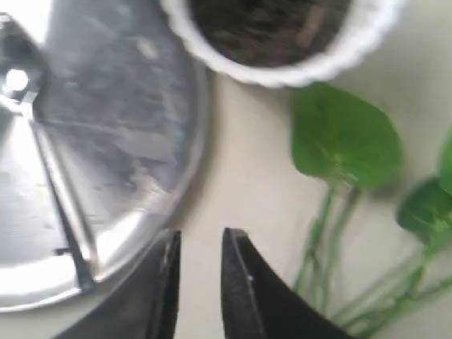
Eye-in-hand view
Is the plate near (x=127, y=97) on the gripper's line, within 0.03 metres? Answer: no
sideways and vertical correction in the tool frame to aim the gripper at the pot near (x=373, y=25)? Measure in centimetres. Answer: 8.9 to the right, 6.1 up
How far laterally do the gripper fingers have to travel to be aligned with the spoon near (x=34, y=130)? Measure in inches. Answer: 4.6 to the left
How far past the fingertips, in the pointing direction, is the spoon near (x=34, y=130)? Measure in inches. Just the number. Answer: 6.6
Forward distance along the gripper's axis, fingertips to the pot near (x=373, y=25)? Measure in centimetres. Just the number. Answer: 11.2
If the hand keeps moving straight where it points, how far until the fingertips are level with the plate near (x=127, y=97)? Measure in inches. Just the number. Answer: 6.9
